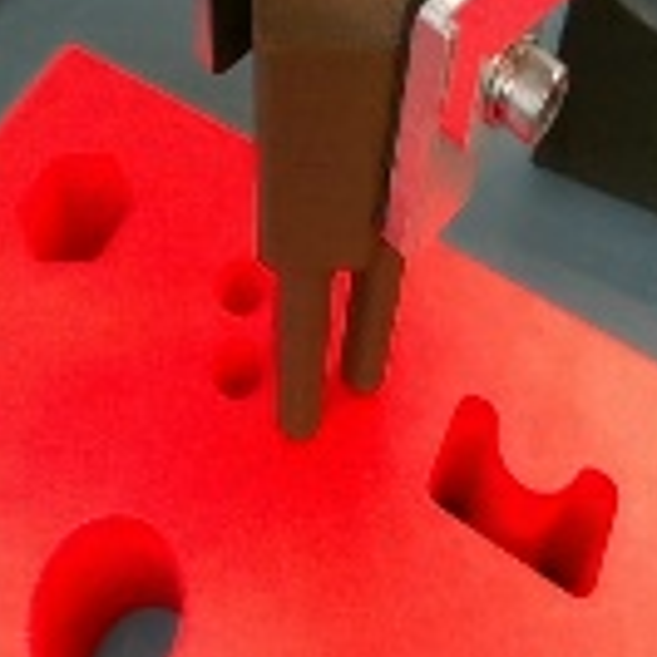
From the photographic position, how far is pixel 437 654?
0.579ft

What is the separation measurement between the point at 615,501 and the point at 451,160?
104 mm

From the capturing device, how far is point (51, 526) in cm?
18.7

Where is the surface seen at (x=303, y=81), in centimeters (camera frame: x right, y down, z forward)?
(-0.4, -2.7, 11.3)

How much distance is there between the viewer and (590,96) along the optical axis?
27.5 cm

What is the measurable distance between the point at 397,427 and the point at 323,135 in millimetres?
92

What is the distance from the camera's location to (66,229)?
252mm

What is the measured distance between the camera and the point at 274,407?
0.661 ft

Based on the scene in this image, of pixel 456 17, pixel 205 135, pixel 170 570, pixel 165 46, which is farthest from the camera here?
pixel 165 46

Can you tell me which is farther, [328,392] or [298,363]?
[328,392]

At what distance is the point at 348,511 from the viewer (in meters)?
0.190

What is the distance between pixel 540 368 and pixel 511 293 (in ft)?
0.061

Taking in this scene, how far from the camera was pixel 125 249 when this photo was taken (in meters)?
0.222

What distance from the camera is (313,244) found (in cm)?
13.6

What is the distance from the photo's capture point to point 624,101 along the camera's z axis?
0.889 ft

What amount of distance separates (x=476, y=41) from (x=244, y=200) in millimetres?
134

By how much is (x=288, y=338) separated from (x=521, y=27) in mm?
75

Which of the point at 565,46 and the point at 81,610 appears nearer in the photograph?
the point at 81,610

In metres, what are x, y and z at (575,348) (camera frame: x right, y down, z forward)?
(0.065, 0.004, 0.210)

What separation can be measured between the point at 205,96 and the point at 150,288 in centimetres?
12.0

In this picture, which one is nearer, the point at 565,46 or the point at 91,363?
the point at 91,363

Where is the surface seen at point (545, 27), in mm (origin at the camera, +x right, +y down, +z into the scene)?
(94, -98, 336)

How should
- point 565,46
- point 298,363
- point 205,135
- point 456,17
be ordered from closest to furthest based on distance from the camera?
point 456,17
point 298,363
point 205,135
point 565,46
